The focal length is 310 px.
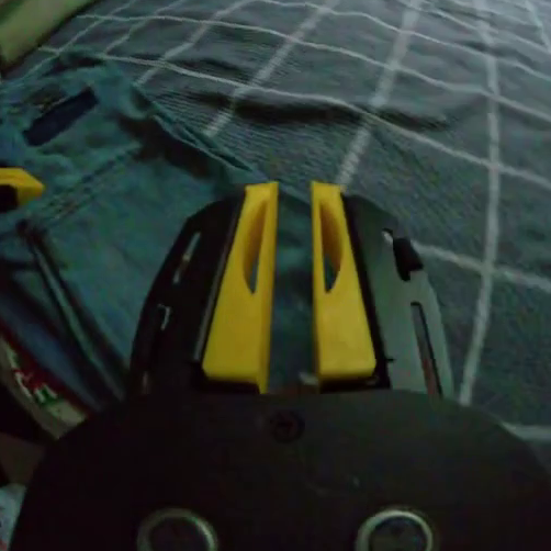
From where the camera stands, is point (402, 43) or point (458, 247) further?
point (402, 43)

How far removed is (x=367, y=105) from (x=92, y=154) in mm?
384

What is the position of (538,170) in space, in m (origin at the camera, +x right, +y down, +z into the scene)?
(0.370, -0.125, 0.318)

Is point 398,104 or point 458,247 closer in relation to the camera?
point 458,247

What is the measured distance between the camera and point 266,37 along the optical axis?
0.452m

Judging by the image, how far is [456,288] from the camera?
286mm

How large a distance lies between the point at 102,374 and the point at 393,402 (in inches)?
10.74

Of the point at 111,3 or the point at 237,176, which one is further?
the point at 111,3

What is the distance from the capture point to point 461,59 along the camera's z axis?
41.4 centimetres

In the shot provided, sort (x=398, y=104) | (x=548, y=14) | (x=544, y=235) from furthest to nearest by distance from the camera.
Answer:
1. (x=548, y=14)
2. (x=398, y=104)
3. (x=544, y=235)

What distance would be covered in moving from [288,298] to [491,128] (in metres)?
0.390

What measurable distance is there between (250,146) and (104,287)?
236 millimetres

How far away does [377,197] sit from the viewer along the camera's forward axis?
329 mm

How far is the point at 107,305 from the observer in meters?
0.269

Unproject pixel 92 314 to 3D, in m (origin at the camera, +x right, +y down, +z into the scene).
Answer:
(-0.168, 0.044, 0.266)

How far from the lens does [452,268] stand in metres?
0.293

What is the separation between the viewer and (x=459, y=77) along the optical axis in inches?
15.57

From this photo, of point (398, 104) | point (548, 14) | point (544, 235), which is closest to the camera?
point (544, 235)

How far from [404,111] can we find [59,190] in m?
0.476

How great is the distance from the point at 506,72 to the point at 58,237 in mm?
764

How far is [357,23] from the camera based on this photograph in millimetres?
464

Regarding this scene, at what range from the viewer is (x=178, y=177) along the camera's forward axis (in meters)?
0.329

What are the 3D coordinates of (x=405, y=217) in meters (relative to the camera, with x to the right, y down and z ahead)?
(0.144, -0.059, 0.318)
